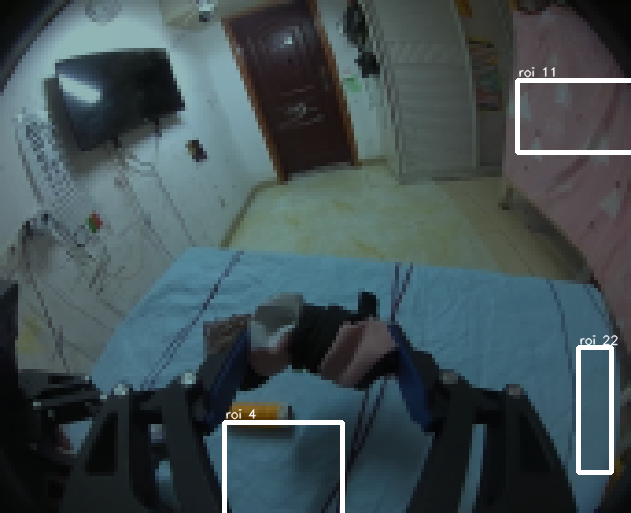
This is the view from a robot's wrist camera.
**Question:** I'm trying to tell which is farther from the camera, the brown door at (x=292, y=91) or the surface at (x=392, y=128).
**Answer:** brown door at (x=292, y=91)

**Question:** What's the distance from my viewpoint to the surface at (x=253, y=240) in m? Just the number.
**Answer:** 1.80

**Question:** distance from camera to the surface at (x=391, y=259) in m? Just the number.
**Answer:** 1.30

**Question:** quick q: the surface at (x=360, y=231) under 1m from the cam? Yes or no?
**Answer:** No

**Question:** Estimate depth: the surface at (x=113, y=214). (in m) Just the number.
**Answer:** 0.81

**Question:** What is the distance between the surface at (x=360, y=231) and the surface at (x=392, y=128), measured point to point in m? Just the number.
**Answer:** 0.91

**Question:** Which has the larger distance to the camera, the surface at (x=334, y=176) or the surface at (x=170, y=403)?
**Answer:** surface at (x=334, y=176)

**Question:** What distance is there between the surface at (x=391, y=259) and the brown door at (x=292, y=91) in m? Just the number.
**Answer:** 1.90

